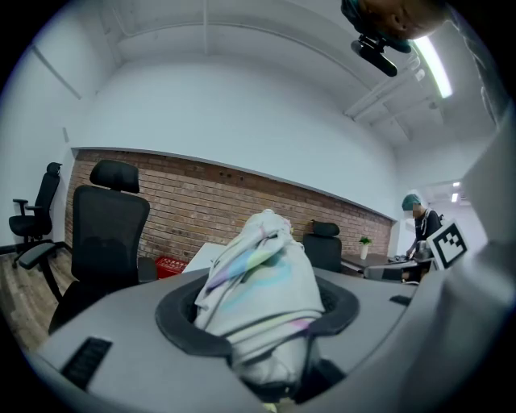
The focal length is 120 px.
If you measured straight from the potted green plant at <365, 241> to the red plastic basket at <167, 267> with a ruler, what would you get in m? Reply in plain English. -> ~2.084 metres
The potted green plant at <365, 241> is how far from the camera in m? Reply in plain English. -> Around 1.188 metres.
